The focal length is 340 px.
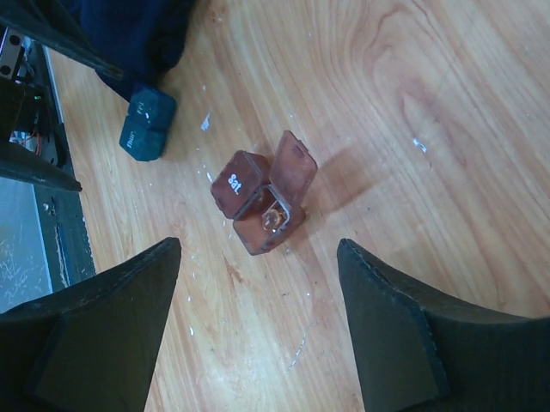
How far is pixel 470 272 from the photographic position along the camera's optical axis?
151mm

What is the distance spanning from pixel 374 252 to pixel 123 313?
128 mm

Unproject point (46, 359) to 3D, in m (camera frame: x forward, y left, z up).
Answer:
(0.064, 0.043, -0.030)

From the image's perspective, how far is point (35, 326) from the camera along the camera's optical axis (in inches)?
2.39

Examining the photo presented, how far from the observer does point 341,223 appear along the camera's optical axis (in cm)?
18.9

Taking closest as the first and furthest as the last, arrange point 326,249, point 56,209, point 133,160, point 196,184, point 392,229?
1. point 392,229
2. point 326,249
3. point 196,184
4. point 133,160
5. point 56,209

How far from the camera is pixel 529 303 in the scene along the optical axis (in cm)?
13.8

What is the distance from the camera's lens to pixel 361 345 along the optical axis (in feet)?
0.368

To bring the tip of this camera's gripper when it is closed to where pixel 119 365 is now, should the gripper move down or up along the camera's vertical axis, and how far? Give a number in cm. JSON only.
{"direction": "down", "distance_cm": 2.6}

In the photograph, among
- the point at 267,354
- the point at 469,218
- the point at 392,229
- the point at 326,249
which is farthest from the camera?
the point at 267,354

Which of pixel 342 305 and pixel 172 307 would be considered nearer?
pixel 342 305

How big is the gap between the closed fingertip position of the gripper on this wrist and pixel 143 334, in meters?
0.058

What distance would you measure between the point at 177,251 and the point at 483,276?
0.138 meters

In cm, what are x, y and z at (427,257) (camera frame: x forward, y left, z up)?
(16.2, -7.5, -2.6)

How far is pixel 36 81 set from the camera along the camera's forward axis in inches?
18.06

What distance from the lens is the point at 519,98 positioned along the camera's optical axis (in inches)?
5.49

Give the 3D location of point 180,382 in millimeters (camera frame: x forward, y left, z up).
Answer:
(278, 77, -150)

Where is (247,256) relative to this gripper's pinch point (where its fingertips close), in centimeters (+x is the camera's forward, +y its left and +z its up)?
(8.4, 1.1, -1.7)

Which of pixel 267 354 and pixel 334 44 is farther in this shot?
pixel 267 354

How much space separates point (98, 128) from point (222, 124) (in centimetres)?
19.7

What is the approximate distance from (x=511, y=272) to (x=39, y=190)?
53.6cm

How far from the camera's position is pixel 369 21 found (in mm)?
179

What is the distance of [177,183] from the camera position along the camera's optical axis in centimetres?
28.0

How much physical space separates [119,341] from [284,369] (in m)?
0.147

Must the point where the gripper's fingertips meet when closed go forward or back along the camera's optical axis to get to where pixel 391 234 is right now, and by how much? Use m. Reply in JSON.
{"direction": "forward", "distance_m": 0.023}

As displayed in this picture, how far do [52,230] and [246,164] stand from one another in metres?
0.363
